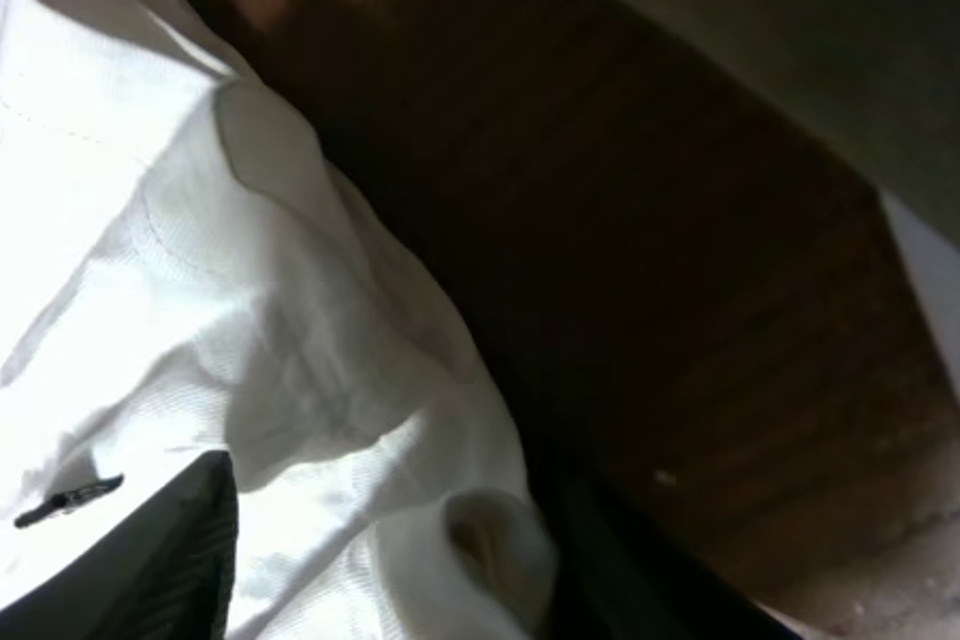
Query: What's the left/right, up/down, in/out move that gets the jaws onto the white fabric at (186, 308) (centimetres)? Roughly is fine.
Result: 3 centimetres to the left, 2 centimetres up, 2 centimetres forward.
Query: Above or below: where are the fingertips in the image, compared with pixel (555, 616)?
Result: Above.
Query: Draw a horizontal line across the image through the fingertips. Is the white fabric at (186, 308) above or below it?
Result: Above.
